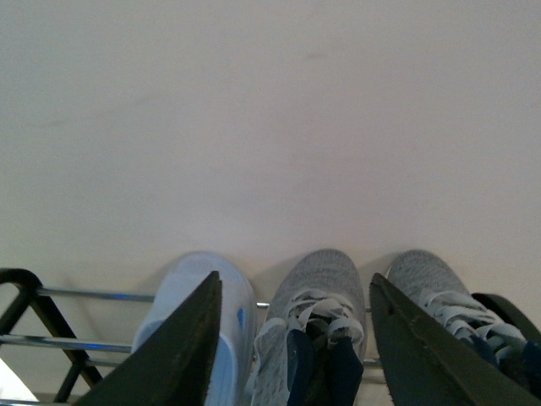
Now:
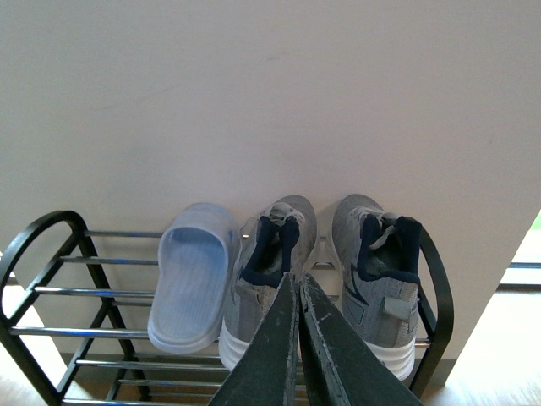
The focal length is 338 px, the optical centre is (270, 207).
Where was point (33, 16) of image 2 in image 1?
out of view
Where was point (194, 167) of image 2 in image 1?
[188, 207]
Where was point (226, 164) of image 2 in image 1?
[233, 205]
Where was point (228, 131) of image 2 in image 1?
[237, 161]
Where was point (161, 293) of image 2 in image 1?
out of view
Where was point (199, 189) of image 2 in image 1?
[195, 236]
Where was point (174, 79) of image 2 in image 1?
[153, 85]
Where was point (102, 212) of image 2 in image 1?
[63, 260]
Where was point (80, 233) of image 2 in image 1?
[32, 293]
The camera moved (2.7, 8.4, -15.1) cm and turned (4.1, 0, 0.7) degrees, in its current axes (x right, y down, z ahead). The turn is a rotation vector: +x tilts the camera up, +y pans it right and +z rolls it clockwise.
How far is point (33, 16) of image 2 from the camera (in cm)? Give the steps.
Same point in image 1: out of view, so can't triangulate
Estimated depth ≈ 39.3 cm
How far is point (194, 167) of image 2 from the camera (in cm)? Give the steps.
Same point in image 1: (188, 207)
Lens distortion: small
Corrected for the turn = (188, 207) rotated by (-4.1, 0, -0.7) degrees = (188, 232)
Shift in y = 232 - 167 = 65 px
Pixels from centre = 232 - 207 = 25 px
Depth = (focal length × move down - pixels from centre × move ahead) / shift = (338 × 8.4 - 25 × (-15.1)) / 65 = (2839.2 - (-377.5)) / 65 = 3216.7 / 65 = 49.5 cm
